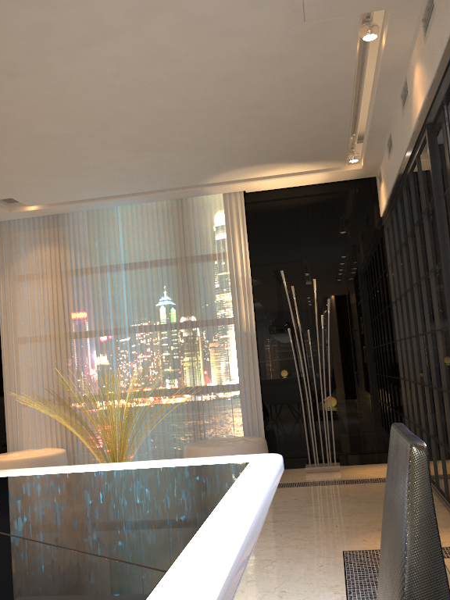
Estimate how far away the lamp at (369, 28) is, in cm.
372.3
